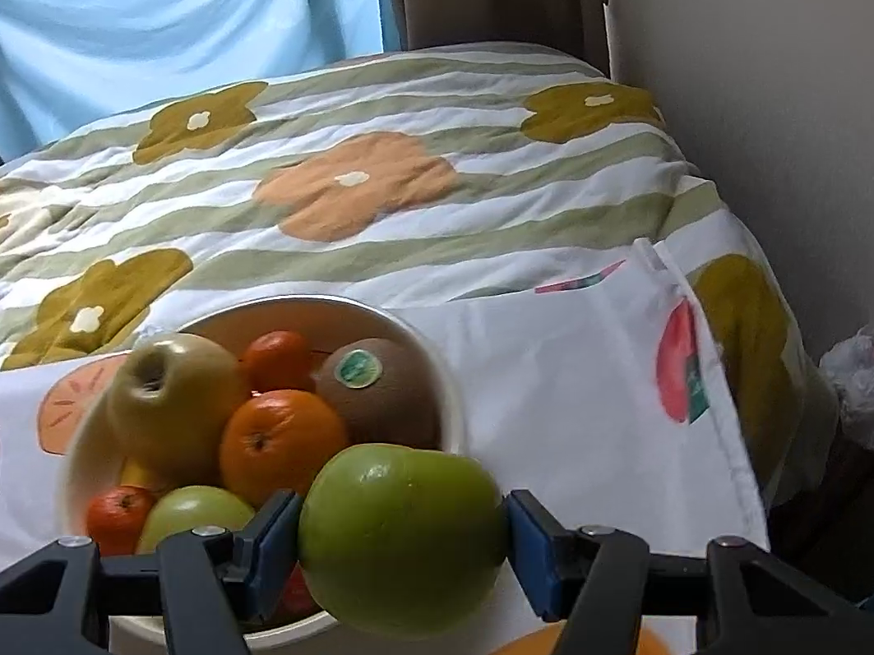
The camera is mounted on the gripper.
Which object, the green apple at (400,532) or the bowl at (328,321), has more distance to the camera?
The bowl
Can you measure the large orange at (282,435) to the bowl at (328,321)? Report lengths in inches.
About 3.9 in
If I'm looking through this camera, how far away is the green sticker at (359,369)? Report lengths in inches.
About 11.0 in
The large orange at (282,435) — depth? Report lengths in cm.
About 25.0 cm
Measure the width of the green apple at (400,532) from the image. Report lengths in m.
About 0.044 m
